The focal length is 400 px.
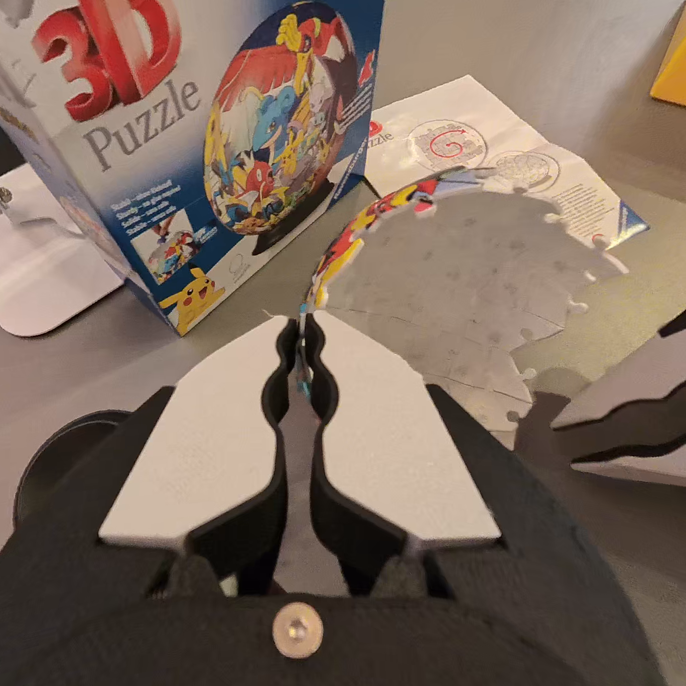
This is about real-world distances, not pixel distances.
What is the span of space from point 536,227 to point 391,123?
0.24 m

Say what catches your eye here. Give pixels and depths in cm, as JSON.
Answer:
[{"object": "half-built puzzle ball", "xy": [444, 285], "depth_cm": 18.8}, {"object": "puzzle box", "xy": [183, 103], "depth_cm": 16.1}, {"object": "instruction sheet", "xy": [470, 139], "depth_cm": 34.9}]

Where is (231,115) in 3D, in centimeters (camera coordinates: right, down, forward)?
(-5.3, -10.5, 18.4)

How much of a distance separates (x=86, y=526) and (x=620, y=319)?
0.31 metres

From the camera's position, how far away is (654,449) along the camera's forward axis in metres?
0.19

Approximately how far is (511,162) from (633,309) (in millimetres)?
143

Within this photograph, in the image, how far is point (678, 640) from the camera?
198 millimetres

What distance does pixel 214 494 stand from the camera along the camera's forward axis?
0.220 ft

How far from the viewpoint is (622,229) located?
30.9 centimetres

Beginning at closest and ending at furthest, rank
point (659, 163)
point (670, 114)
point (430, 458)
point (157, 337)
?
point (430, 458) → point (157, 337) → point (659, 163) → point (670, 114)

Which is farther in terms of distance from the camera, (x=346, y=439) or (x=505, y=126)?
(x=505, y=126)

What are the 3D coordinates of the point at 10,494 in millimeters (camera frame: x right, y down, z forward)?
(-189, 86, 206)

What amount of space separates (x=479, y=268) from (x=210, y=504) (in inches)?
6.08

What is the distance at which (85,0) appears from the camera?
0.11m

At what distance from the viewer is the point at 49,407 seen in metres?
0.23

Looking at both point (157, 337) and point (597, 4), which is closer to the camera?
point (157, 337)

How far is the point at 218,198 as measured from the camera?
0.686 feet

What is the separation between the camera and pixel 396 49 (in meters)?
0.41
